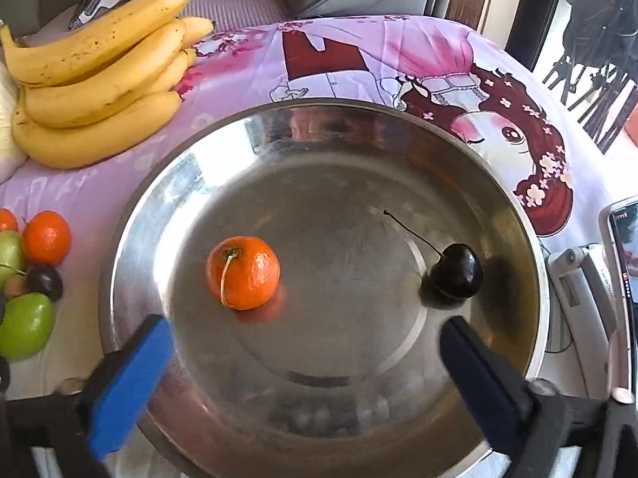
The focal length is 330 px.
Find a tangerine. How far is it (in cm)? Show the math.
Pixel: (243, 270)
Edge pixels: (205, 273), (280, 273)
Apparent size = 280 - 205 = 75 px
Physical size ≈ 3.8 cm
Distance = focal length * physical size / apparent size = 330 * 3.8 / 75 = 16.7 cm
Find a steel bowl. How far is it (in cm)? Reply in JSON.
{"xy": [319, 402], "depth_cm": 14.7}
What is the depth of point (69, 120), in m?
0.216
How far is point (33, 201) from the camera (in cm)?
22.1
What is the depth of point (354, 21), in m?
0.370
